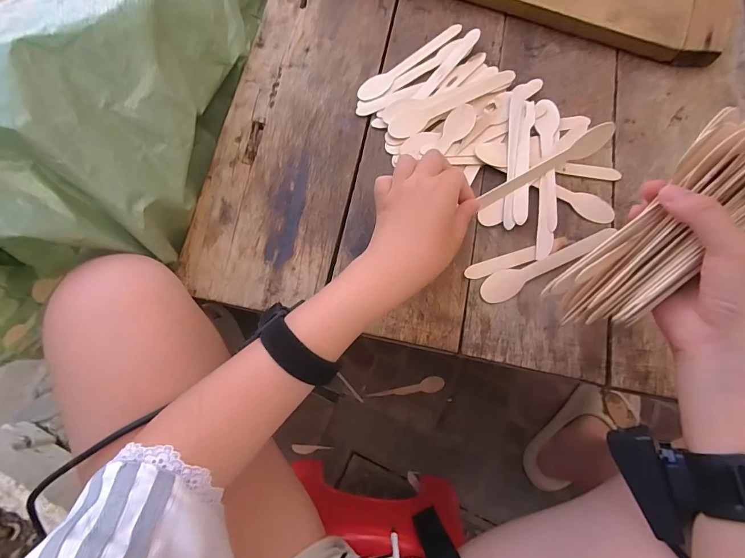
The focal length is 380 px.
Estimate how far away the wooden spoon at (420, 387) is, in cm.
72.3
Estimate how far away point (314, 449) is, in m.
0.686
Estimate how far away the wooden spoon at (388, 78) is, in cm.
44.7
